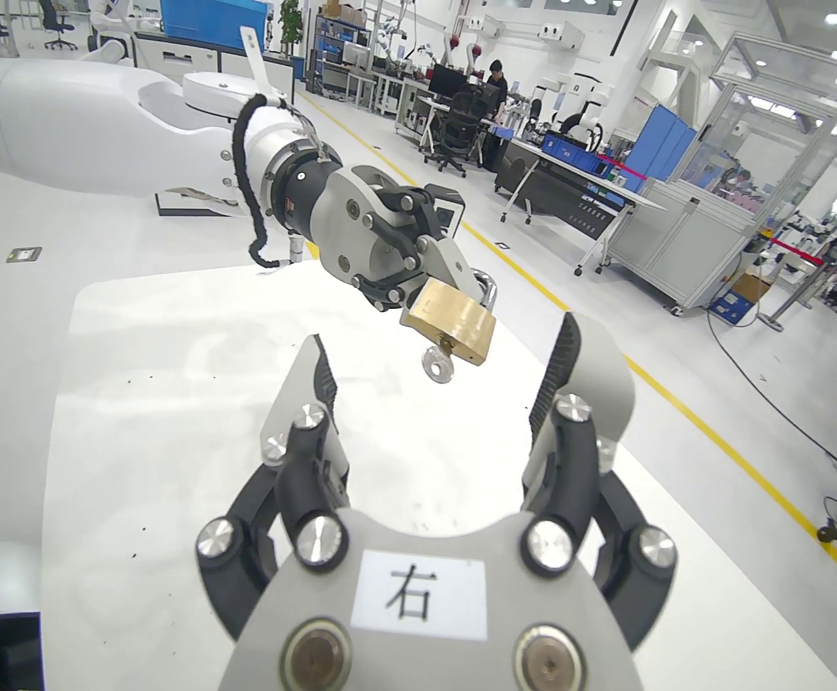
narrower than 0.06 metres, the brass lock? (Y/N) Y
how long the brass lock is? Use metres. 0.046 metres
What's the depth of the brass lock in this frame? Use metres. 0.159 metres
